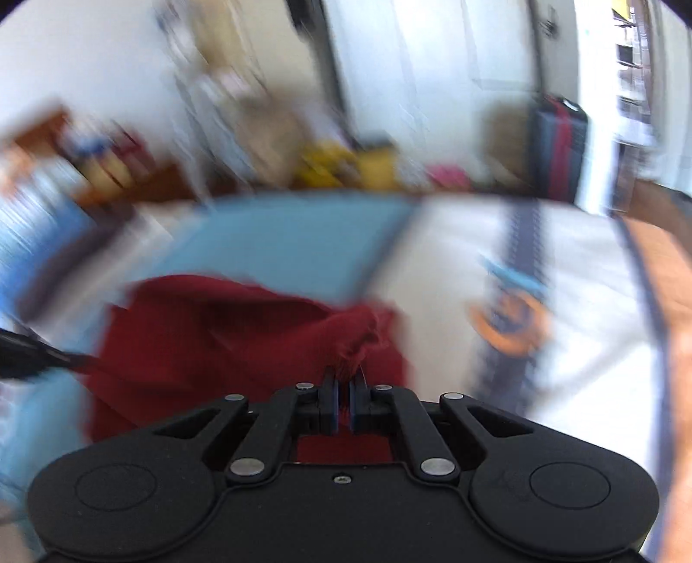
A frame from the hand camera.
**Which lies at the greater depth: the spot at pixel (333,409) or the spot at pixel (319,105)?
(A) the spot at pixel (319,105)
(B) the spot at pixel (333,409)**
A

**Judging from the image, how far is the spot at pixel (569,159) from the spot at pixel (596,312)?
(A) 810 mm
(B) 422 mm
(C) 2990 mm
(D) 1556 mm**
A

**Could you figure out which of the spot at pixel (569,159) and the spot at pixel (514,153) is farther away?
(A) the spot at pixel (569,159)
(B) the spot at pixel (514,153)**
B

**Tell me the distance from the viewpoint to the spot at pixel (596,312).
(A) 798 mm
(B) 144 mm
(C) 254 mm
(D) 451 mm**
C

**How far away from the viewer does the spot at pixel (591,146) sit?
(A) 1166 mm
(B) 706 mm**
B

**Could you estimate how far the spot at pixel (419,438) is from the camera?
(A) 67 mm
(B) 36 mm**
A

**What distance is there between the spot at pixel (319,105) and the spot at pixel (514,153)?
(A) 3409 mm
(B) 1159 mm
(C) 1988 mm**
B

